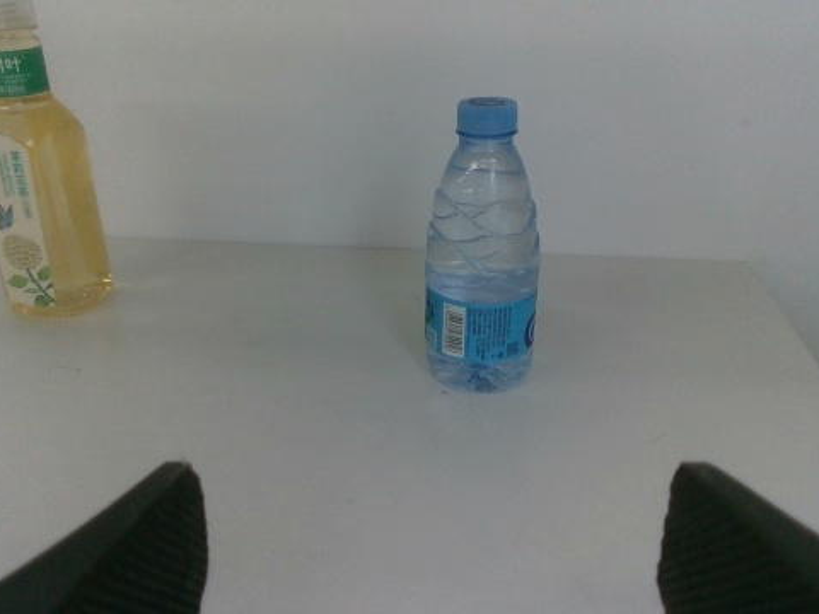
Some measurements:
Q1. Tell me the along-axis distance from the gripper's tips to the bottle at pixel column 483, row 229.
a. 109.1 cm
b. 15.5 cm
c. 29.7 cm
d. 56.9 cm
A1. c

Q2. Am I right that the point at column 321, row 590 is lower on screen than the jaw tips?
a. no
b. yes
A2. b

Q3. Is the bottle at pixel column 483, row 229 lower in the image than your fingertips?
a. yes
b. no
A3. b

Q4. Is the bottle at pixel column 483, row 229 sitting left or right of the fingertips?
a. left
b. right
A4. b

